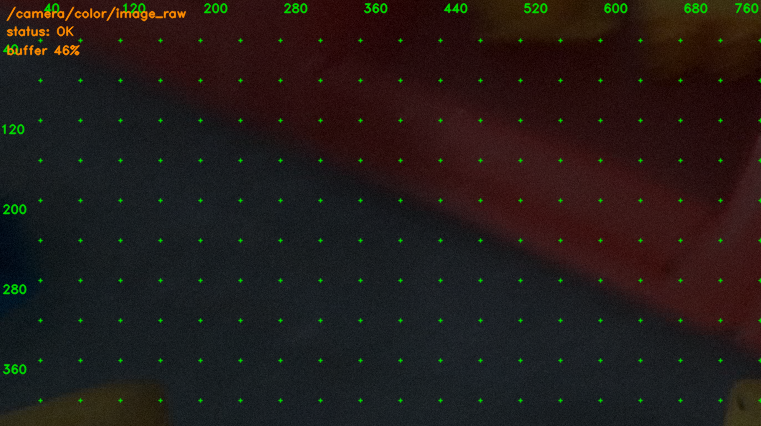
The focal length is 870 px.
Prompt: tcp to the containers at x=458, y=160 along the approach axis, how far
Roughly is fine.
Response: around 4 inches

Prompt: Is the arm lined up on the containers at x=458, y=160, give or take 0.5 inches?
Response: no

